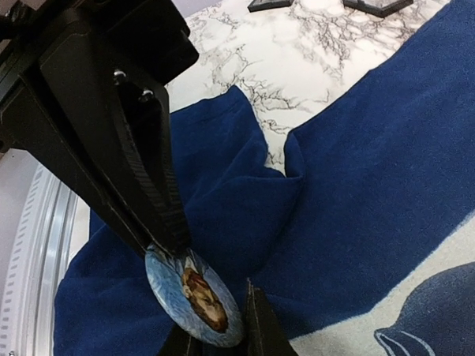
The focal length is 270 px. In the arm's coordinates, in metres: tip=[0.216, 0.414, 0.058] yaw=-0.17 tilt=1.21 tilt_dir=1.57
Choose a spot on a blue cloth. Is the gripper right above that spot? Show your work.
Blue cloth: pixel (377, 185)
Spot straight below the gripper: (218, 305)
Error right in the image: about 0.082 m
Error up in the image: about 0.060 m
Image right, in the arm's axes = (cos(yaw), sin(yaw)) = (cos(-0.17), sin(-0.17)) = (0.986, -0.169)
Image up, in the arm's axes = (-sin(yaw), cos(yaw)) = (0.169, 0.986)
Move = error right * image right + error up * image up = 0.082 * (0.986, -0.169) + 0.060 * (0.169, 0.986) = (0.091, 0.045) m
Goal = tip + move = (0.216, 0.414) + (0.091, 0.045) = (0.307, 0.459) m
Length of the move = sqrt(0.091^2 + 0.045^2) = 0.102 m
Lined up (within 0.02 m)? 0.102 >= 0.02, so no
